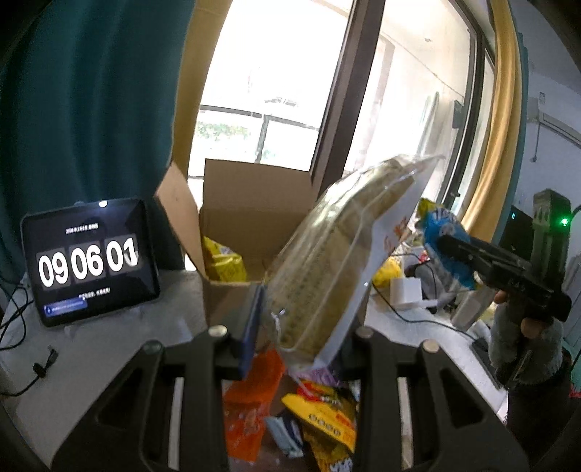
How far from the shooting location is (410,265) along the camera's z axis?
557 mm

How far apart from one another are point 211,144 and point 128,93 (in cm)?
165.3

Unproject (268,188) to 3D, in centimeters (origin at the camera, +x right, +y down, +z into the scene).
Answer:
(-4.5, -10.8, 50.4)

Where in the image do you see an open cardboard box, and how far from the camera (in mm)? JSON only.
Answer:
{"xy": [251, 214], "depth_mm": 483}

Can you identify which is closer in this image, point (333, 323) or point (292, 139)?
point (333, 323)

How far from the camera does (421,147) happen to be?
142.6 centimetres

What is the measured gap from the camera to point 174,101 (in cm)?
23.9

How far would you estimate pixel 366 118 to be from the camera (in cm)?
198.8

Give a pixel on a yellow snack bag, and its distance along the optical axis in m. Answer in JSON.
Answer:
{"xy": [223, 261], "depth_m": 0.337}

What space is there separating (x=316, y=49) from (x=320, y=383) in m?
2.394

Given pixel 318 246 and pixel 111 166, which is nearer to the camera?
pixel 318 246

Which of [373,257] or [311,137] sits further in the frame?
[311,137]

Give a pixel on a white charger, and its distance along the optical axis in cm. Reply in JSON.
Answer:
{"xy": [405, 291], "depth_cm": 43.4}

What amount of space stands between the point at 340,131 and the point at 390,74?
2.145 m

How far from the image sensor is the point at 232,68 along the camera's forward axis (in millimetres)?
1423

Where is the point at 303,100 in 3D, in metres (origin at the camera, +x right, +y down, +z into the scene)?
(0.145, -1.285, 1.852)

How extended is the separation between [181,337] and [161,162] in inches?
10.70

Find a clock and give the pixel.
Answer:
(91, 261)

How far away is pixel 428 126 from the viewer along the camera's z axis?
1.329 meters

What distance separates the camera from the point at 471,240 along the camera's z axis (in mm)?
205

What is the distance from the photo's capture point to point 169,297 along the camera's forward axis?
1.175ft
